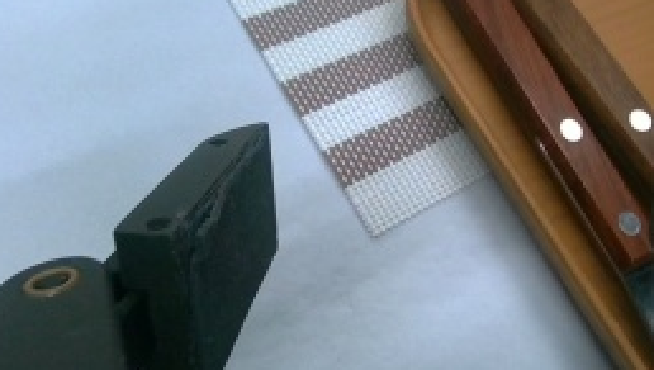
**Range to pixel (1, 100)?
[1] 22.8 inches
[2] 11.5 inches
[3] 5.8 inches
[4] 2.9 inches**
3

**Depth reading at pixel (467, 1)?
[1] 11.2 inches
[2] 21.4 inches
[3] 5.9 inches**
3

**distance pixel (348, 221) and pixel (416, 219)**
0.7 inches

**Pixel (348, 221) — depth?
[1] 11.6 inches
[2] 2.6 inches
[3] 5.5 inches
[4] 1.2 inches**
3

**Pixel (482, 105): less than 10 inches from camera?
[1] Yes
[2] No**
1

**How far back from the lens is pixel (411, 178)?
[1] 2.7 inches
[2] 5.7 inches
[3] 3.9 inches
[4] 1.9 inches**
2

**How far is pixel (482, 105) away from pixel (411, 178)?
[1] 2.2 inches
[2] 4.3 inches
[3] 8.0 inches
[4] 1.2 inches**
4

